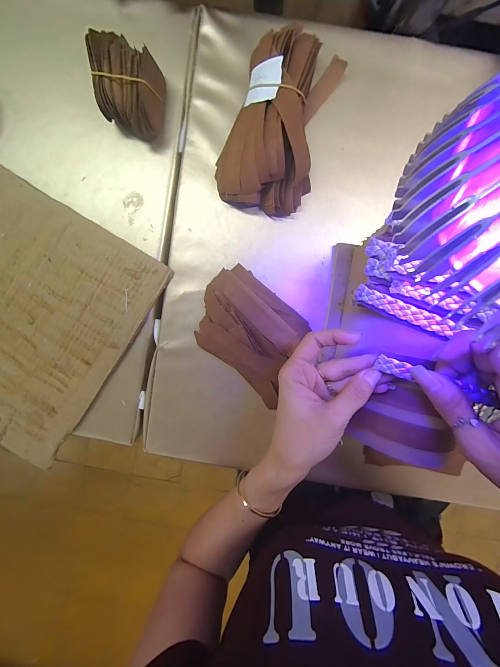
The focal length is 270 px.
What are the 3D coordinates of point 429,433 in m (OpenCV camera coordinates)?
(0.147, 0.082, 0.218)

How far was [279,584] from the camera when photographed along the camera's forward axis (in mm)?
205

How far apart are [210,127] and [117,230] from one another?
6.28 inches

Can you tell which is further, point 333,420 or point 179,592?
point 179,592

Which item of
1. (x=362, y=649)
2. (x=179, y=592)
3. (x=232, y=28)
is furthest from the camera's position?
(x=232, y=28)

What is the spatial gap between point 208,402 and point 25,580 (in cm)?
173.9

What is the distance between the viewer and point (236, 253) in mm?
317

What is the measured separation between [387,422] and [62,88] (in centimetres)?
49.6

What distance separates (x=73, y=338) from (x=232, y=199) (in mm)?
254

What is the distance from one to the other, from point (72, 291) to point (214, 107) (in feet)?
0.887

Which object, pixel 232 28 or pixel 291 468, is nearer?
pixel 291 468

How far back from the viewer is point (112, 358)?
331mm

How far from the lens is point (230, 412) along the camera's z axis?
1.107 ft

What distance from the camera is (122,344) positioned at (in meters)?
0.331

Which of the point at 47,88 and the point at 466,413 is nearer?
the point at 466,413

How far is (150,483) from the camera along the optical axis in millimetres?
1075

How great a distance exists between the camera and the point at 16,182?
1.017ft

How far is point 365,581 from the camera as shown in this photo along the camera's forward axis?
0.651ft

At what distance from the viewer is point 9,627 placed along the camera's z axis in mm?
1162

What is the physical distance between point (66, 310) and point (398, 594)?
1.365 ft

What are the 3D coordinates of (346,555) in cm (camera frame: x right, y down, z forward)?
(7.9, 18.1, 21.7)

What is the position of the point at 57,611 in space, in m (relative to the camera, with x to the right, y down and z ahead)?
(-0.919, 1.328, 1.270)

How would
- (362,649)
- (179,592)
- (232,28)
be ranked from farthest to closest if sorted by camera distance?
(232,28)
(179,592)
(362,649)
